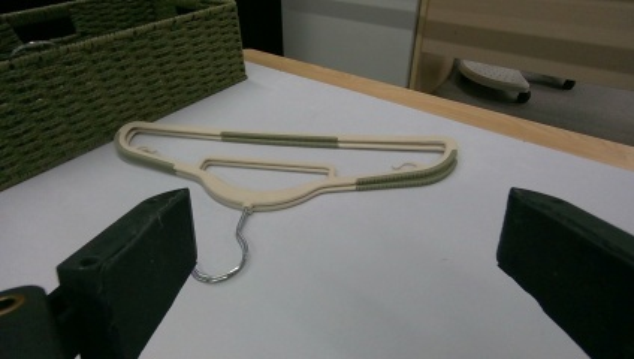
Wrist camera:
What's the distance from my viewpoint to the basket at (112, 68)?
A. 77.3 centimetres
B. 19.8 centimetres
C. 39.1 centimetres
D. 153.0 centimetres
C.

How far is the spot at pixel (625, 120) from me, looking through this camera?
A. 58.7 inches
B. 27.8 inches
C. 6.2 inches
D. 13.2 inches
A.

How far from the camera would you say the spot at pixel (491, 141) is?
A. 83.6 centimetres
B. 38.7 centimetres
B.

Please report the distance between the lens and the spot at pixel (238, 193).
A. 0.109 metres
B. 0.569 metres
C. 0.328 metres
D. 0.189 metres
C.

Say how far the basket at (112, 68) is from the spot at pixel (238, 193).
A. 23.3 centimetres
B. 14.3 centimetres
A.

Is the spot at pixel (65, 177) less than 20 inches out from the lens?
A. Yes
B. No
A.

